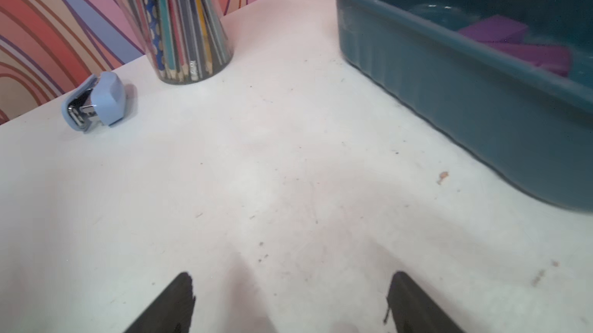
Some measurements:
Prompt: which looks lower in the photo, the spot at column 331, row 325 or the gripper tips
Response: the spot at column 331, row 325

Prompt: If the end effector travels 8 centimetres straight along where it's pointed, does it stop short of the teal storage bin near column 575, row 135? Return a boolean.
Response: false

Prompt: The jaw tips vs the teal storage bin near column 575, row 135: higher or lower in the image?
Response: lower

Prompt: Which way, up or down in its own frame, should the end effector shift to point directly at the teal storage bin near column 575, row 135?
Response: up

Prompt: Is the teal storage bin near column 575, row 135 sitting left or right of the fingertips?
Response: right

